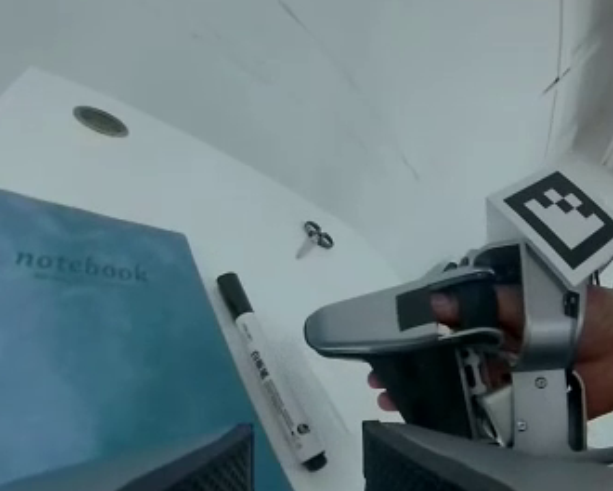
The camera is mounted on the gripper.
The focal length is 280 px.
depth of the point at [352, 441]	17.2 centimetres
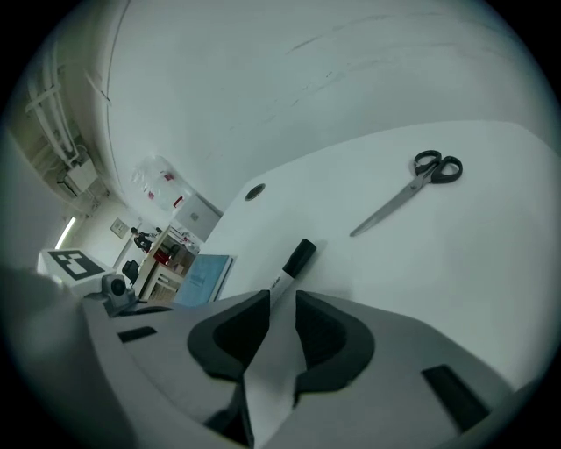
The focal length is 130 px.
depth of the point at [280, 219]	21.0 centimetres
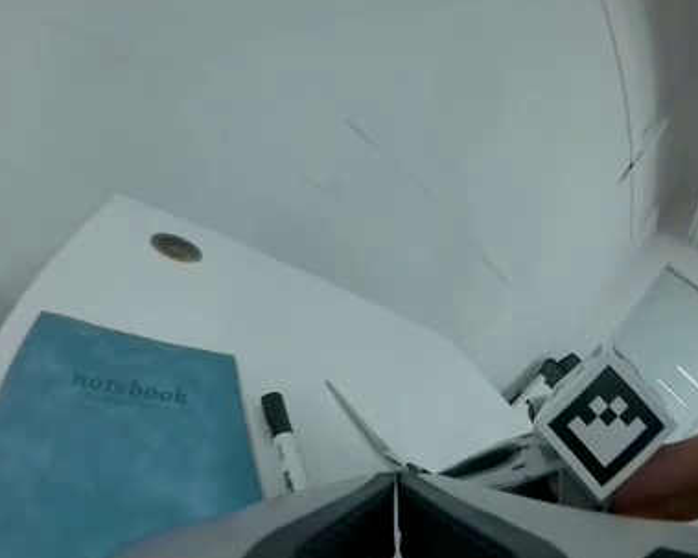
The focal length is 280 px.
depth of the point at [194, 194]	58.7 centimetres
